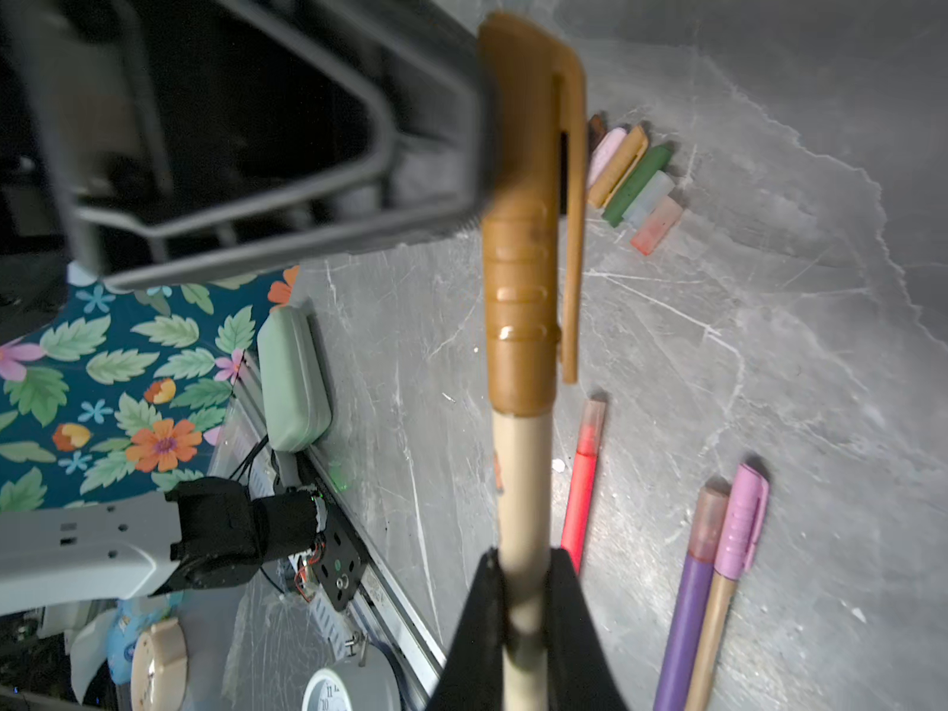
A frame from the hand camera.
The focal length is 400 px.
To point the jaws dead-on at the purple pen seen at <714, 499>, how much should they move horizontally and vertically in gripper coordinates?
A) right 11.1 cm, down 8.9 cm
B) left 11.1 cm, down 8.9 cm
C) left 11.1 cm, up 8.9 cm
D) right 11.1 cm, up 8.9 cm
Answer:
A)
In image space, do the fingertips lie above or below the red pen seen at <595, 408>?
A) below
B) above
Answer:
A)
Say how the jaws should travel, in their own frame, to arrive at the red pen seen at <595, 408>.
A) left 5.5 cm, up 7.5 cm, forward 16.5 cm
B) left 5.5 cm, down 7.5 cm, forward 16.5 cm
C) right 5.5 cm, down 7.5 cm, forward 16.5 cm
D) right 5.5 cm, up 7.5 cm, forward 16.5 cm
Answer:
C)
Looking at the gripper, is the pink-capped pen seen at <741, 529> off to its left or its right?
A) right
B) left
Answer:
A)
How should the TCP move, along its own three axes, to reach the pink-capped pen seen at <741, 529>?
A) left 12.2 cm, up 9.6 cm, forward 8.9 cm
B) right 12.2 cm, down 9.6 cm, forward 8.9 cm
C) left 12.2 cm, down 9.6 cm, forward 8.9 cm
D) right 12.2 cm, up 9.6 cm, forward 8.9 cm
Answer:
B)
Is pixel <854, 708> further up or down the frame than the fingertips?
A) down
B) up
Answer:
A)
